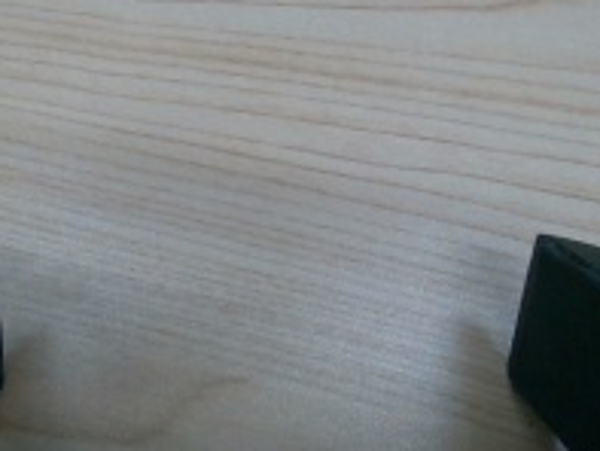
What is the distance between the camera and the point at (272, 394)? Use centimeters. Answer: 10.0
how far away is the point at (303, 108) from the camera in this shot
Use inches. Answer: 5.0
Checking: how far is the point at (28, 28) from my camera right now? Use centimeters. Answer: 13.0
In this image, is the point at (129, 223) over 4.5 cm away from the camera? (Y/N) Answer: Y.
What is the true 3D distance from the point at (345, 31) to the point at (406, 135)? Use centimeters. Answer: 2.8
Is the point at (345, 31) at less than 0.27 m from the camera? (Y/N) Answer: Y.
